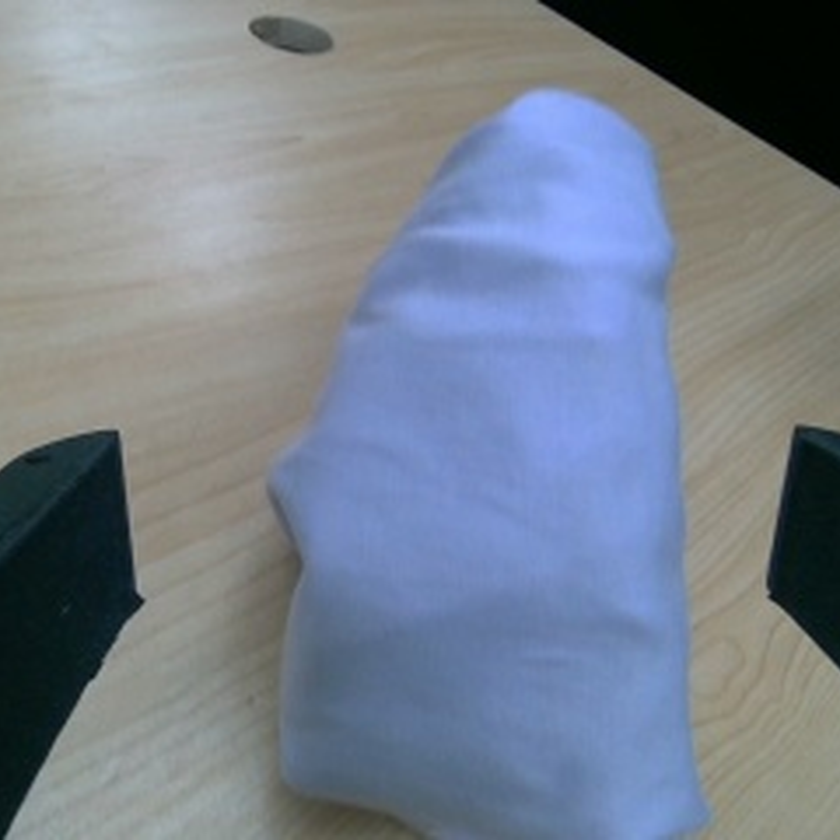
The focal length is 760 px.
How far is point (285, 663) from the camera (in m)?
0.155
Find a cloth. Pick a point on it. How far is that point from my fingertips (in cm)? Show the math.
Where the fingertips would meet: at (440, 463), depth ≈ 11.2 cm
Cloth: at (523, 474), depth ≈ 13.6 cm
Forward = object depth - fingertip depth = 13.6 - 11.2 = 2.4 cm
Right of the fingertips ≈ 1.7 cm
Down from the fingertips ≈ 0.3 cm
Distance = sqrt(forward^2 + right^2 + down^2) = sqrt(2.4^2 + 1.7^2 + 0.3^2) = 3.0 cm
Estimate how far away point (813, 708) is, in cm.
20.9
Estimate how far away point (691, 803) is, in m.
0.128
